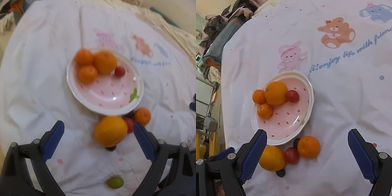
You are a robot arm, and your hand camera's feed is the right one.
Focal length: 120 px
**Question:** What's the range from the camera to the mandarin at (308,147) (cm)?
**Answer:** It's about 21.4 cm away.

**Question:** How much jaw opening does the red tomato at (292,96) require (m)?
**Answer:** roughly 0.034 m

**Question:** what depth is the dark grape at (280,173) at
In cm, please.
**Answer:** I'd estimate 24.0 cm.

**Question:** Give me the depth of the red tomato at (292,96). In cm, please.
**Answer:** 29.6 cm.

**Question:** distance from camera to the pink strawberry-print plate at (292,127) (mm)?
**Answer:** 285 mm or so.

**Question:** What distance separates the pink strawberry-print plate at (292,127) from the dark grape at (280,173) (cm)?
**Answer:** About 11.3 cm, straight-line.

